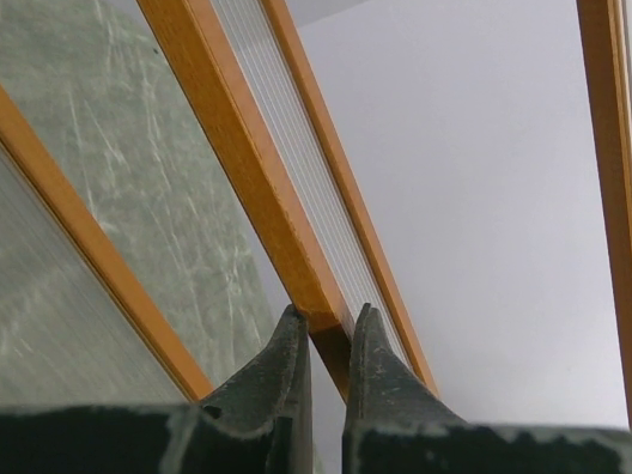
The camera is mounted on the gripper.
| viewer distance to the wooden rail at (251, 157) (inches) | 4.2 |
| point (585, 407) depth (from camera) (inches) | 20.4 |
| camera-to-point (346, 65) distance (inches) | 22.7 |
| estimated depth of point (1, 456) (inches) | 1.3 |
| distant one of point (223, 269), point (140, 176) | point (223, 269) |
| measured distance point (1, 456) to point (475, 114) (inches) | 22.3 |
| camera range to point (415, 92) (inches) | 22.1 |
